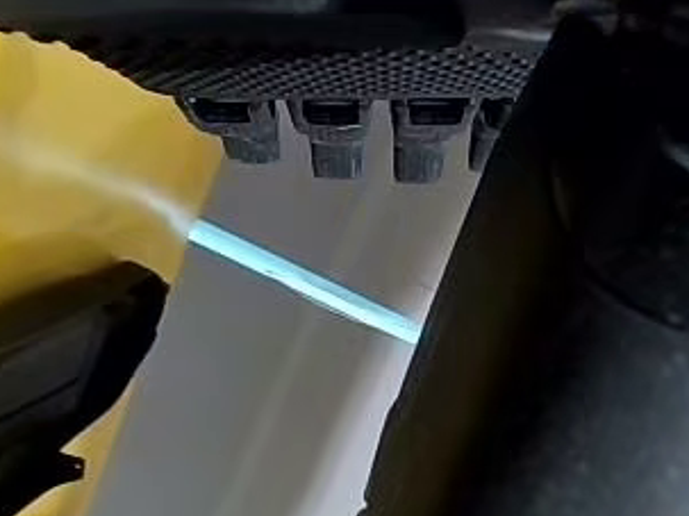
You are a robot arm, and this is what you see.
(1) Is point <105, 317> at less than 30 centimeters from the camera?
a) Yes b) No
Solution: b
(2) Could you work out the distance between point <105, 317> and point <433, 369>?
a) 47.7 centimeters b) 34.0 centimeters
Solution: a
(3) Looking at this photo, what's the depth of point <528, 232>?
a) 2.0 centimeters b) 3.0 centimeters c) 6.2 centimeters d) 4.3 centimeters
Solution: c
